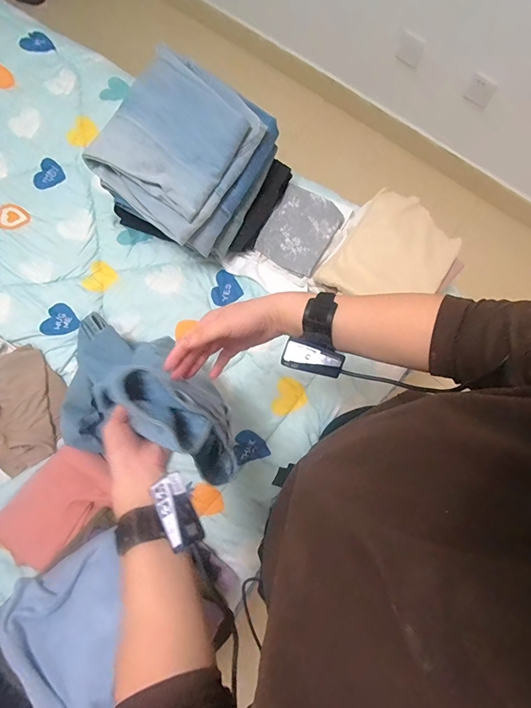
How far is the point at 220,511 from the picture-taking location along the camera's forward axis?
79.8 centimetres

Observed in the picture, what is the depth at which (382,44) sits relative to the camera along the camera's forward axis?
4.216 ft

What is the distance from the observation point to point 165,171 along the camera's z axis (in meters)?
0.71

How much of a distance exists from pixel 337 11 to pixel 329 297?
1.42 m

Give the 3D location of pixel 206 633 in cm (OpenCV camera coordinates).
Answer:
(-5.2, 24.6, 32.9)

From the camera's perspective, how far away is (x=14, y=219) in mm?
924

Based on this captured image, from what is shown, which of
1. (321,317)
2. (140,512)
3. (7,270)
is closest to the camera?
(140,512)

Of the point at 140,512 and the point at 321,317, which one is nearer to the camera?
the point at 140,512

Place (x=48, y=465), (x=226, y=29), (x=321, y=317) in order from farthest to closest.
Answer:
(x=226, y=29), (x=48, y=465), (x=321, y=317)

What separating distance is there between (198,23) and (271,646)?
2166 millimetres

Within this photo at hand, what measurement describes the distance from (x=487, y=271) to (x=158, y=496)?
1.67 meters

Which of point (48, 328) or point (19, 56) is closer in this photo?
point (48, 328)

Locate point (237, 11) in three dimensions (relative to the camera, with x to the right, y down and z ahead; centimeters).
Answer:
(-11.5, -141.7, 154.3)

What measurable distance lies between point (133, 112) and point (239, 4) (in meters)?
1.25

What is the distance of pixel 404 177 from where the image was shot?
64.57 inches

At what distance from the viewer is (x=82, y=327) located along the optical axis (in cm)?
87.0

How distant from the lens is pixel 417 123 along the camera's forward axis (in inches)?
56.45

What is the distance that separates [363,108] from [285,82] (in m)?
0.37

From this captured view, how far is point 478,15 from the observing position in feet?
3.44

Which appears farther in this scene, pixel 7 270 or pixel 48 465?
pixel 7 270

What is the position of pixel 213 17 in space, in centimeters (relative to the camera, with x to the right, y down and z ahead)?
(-21.8, -141.0, 156.0)

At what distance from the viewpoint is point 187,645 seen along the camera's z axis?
31.2 cm

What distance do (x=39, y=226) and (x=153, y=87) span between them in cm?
45.0
